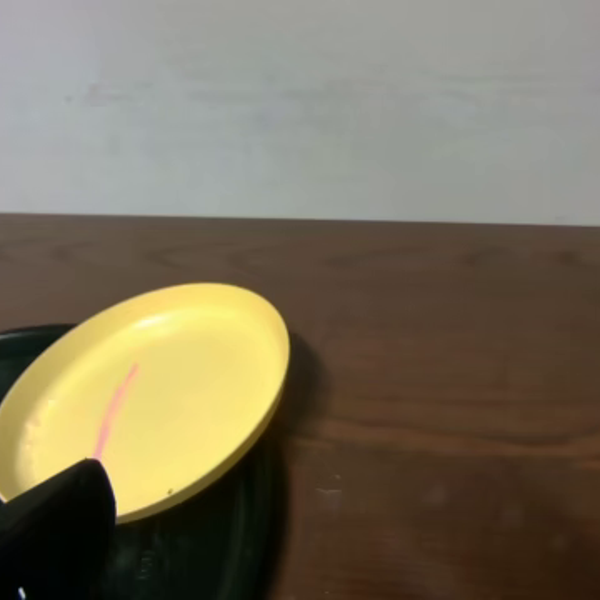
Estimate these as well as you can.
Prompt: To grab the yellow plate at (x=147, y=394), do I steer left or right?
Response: left

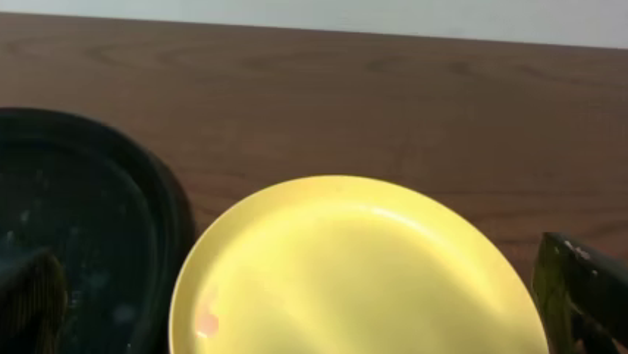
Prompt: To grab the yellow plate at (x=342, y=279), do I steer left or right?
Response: right

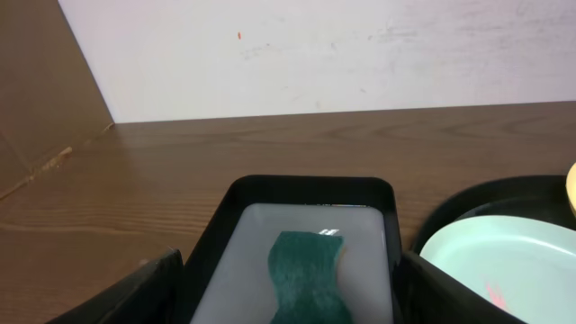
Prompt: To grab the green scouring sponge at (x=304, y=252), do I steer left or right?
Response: right

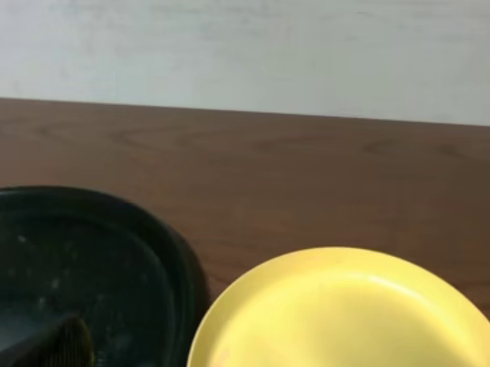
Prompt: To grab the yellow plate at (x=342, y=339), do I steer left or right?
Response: right

